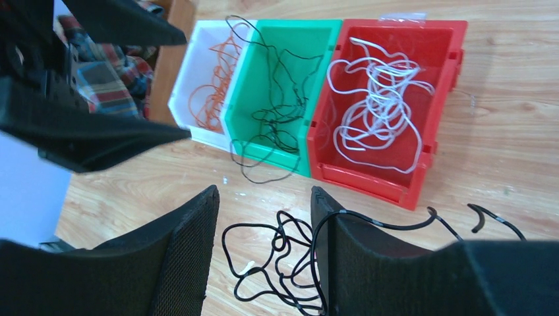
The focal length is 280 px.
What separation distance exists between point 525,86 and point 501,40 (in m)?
0.06

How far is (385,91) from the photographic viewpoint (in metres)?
0.29

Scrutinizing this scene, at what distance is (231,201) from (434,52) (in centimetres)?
32.8

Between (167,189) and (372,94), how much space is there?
39.3 centimetres

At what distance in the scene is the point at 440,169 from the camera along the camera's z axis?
31.0 centimetres

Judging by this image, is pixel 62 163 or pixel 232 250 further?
pixel 232 250

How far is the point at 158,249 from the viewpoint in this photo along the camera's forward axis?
0.239ft

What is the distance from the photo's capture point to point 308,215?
14.73 inches

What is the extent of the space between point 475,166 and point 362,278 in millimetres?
299

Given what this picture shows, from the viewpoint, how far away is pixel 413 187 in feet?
0.88

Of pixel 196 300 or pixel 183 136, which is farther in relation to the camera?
pixel 183 136

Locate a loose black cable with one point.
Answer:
(277,257)

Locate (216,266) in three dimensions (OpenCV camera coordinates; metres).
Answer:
(-0.092, 0.168, 0.431)

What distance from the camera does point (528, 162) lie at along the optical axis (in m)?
0.27

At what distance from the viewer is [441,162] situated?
1.019 feet

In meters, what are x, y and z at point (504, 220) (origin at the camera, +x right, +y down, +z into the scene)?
(0.223, 0.063, 0.275)

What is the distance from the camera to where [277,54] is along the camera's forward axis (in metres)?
0.41

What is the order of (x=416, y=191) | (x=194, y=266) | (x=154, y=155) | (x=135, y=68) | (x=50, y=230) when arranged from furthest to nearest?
(x=50, y=230), (x=154, y=155), (x=135, y=68), (x=416, y=191), (x=194, y=266)
